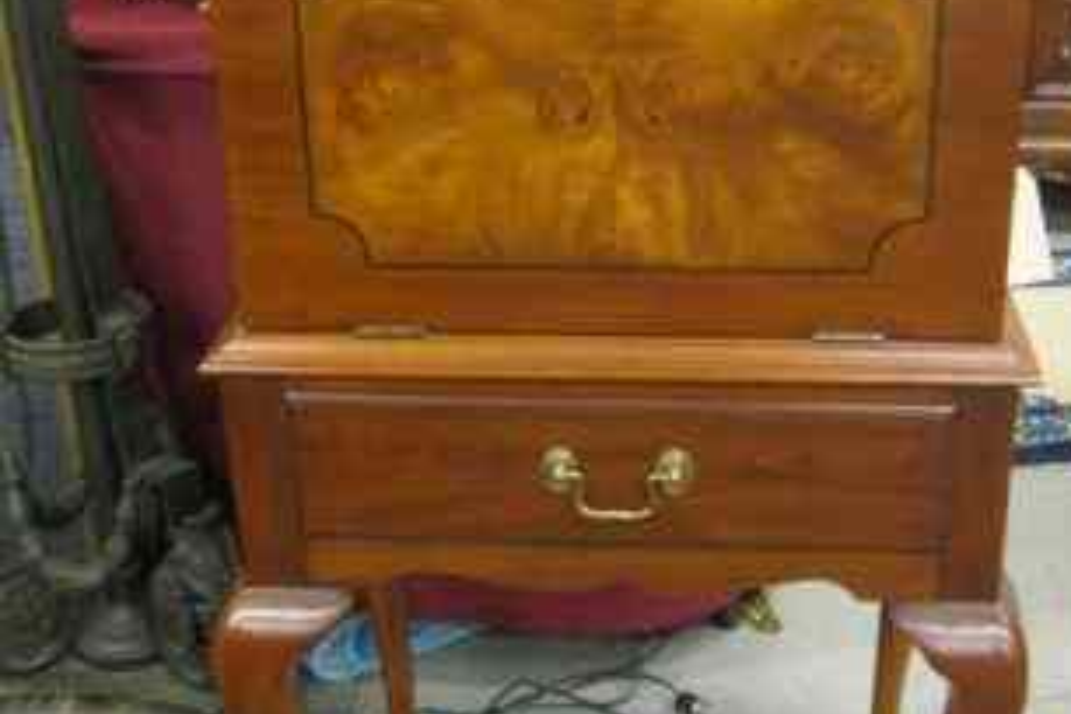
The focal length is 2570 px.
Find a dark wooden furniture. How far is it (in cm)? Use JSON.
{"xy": [617, 211], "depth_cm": 161.8}
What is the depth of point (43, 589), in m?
2.23
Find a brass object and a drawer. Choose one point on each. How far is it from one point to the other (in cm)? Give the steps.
Brass object: at (656, 484), depth ≈ 169.0 cm
Drawer: at (624, 467), depth ≈ 169.7 cm
Gap across the image ≈ 2.4 cm
Depth gap = 169.7 - 169.0 = 0.7 cm
Straight-line distance = √(gap across the image² + depth gap²) = √(2.4² + 0.7²) = 2.5 cm
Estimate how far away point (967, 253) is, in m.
1.62
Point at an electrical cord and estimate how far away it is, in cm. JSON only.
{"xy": [572, 698], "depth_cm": 238.1}
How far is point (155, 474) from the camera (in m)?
2.24
